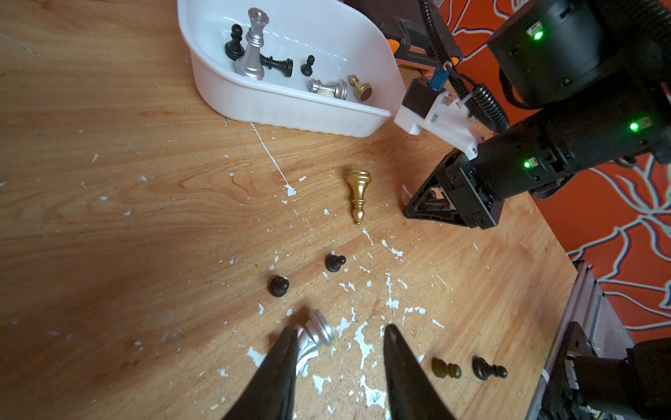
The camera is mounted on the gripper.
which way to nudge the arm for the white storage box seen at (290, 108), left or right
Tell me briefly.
Hmm, left.
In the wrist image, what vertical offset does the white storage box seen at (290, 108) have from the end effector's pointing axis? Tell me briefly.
2.4 in up in the tool frame.
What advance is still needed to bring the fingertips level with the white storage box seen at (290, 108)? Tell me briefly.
Roughly 7.2 in ahead of the tips.
